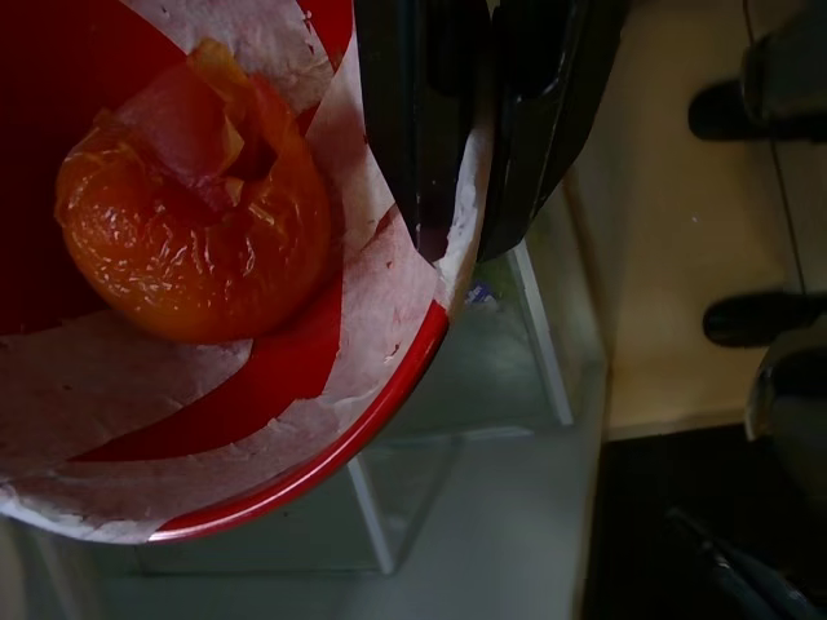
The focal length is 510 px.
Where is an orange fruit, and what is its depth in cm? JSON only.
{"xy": [194, 209], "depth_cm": 12.0}
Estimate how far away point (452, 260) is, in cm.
7.8
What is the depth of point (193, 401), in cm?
14.2
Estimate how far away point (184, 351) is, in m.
0.148
